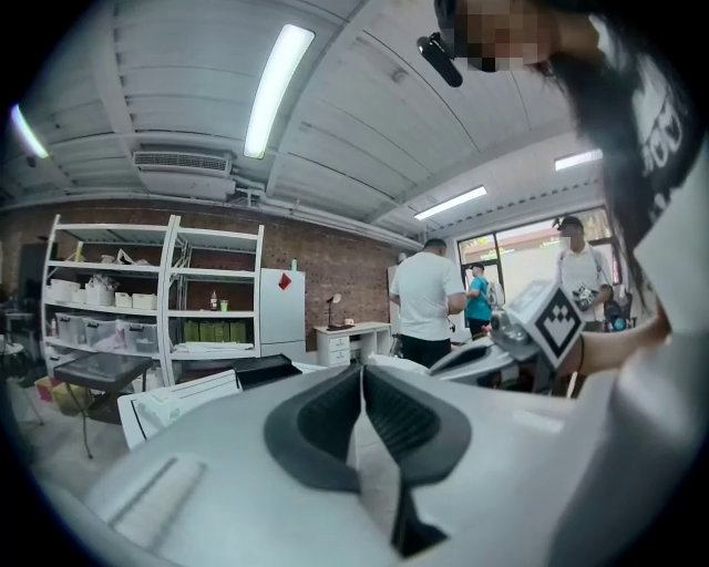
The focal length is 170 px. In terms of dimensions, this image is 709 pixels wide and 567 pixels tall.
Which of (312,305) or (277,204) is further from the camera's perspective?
(312,305)

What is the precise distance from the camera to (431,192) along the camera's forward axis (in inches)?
89.45

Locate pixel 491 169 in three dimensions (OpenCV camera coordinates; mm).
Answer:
(1999, -1721, 1840)

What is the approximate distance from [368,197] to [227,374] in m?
3.017

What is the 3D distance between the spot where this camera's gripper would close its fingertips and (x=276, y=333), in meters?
1.991

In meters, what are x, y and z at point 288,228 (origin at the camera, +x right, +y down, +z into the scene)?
(-1.178, -0.920, 2.605)

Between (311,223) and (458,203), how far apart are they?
247.3cm

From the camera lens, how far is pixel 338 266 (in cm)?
310.7

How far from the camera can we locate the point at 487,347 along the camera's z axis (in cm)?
18.2

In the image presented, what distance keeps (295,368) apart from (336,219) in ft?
8.425

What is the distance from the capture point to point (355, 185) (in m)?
2.433

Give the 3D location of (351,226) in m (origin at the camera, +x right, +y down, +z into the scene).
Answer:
(-0.135, -1.071, 3.034)

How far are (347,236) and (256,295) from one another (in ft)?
7.104

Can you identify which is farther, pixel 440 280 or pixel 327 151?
pixel 327 151

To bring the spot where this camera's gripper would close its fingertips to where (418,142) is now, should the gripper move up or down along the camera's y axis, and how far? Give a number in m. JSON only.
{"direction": "up", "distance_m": 1.754}

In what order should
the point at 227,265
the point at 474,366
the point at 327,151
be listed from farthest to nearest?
the point at 227,265, the point at 327,151, the point at 474,366

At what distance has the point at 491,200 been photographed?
8.628 feet

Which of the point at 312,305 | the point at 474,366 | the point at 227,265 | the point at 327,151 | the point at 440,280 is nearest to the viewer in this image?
the point at 474,366

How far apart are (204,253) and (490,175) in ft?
14.427

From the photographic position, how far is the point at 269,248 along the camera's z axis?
2.398 metres

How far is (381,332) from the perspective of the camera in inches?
117.22

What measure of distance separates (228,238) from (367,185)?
2.089 m

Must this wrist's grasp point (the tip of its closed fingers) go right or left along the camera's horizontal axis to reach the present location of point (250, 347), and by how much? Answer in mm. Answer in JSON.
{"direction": "left", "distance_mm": 1228}

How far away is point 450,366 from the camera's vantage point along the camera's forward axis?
0.618 feet

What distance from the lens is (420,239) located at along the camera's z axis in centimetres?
437.7

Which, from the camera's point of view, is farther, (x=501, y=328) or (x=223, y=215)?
(x=223, y=215)

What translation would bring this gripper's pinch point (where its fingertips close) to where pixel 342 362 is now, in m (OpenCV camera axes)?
(-0.241, 1.097, 2.172)
